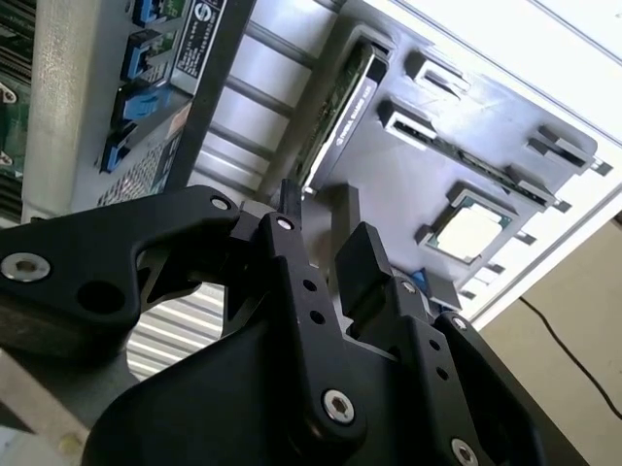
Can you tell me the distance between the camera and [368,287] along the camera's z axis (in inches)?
4.90

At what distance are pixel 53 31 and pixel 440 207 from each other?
282 mm

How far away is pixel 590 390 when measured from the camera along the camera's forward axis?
179.1cm

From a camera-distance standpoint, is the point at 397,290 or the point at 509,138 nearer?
the point at 397,290

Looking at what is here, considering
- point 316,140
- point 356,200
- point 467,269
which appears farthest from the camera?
point 467,269

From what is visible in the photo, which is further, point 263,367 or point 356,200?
point 356,200

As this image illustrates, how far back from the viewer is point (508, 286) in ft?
1.23

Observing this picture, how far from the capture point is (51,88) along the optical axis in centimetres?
11.8

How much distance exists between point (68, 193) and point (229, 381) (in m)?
0.11

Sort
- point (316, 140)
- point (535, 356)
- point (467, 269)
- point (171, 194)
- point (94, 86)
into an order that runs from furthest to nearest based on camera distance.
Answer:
1. point (535, 356)
2. point (467, 269)
3. point (316, 140)
4. point (94, 86)
5. point (171, 194)

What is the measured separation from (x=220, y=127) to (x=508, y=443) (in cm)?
27.7

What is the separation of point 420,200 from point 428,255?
0.06 meters

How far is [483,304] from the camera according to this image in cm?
38.9

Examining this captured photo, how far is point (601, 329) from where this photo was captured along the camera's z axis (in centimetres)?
155.5

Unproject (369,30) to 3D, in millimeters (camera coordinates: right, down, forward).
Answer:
(34, -115, 218)

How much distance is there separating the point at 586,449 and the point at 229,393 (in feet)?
9.15

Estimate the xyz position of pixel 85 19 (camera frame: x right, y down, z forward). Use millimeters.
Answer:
(-63, -59, 106)

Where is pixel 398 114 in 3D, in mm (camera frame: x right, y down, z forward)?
(60, -80, 258)

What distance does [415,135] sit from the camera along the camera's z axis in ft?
0.88

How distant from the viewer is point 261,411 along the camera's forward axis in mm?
64

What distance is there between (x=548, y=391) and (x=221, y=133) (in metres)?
2.11

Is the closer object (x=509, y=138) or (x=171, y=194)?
(x=171, y=194)

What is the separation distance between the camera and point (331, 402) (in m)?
0.06
